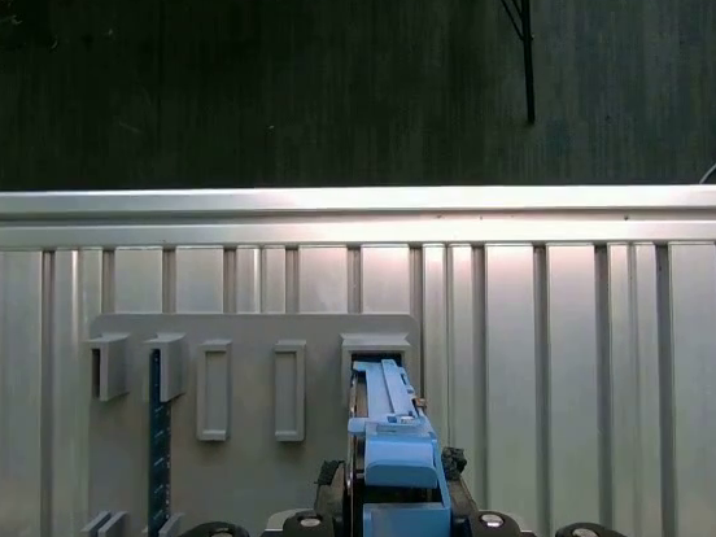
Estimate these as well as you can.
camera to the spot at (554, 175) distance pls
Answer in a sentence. The camera is 116.2 centimeters from the spot at (554, 175).
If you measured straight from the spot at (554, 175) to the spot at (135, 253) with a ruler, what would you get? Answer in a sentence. That's roughly 104.0 centimeters.
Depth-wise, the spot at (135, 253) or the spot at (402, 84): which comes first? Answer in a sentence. The spot at (135, 253) is the nearer one.
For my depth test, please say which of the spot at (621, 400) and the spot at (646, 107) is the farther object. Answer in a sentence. My answer is the spot at (646, 107).
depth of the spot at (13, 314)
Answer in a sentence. It's 32.6 centimeters away.
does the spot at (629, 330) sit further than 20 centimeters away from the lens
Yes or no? yes
